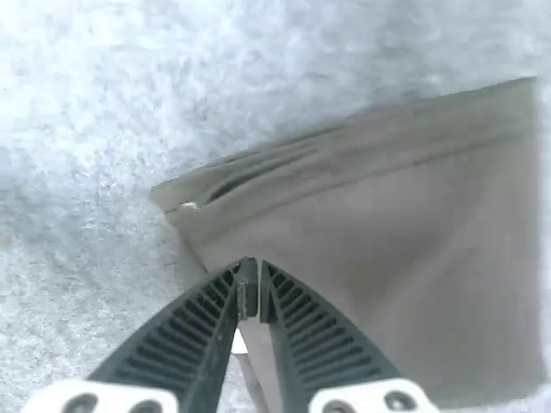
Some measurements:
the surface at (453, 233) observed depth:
183 millimeters
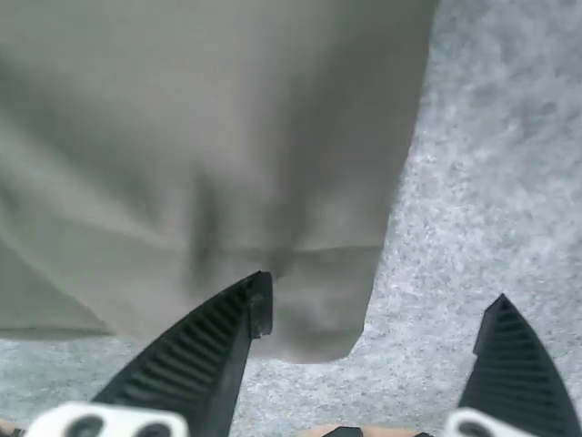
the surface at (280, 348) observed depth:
198 millimeters
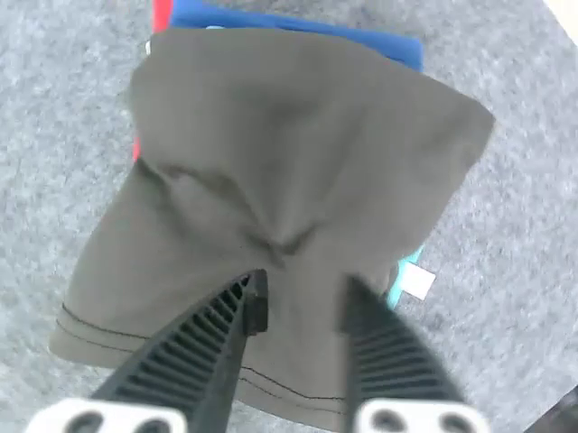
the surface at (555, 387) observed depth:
286 millimeters
